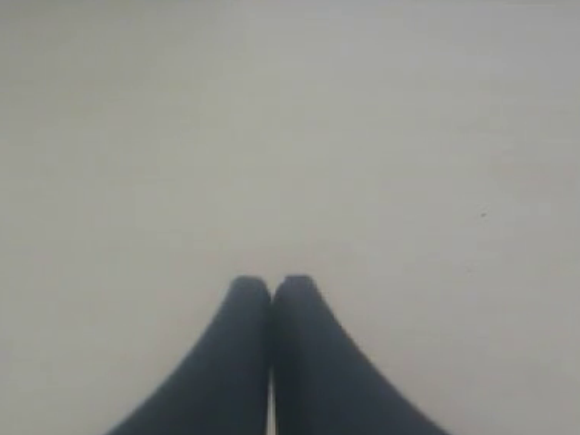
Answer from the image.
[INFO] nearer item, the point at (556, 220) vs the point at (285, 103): the point at (556, 220)
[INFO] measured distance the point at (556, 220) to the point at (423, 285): 0.092 m
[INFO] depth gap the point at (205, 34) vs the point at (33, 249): 0.199 m
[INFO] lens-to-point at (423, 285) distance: 0.370 m
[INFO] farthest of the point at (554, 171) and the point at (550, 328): the point at (554, 171)
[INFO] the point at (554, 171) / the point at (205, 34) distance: 0.290 m
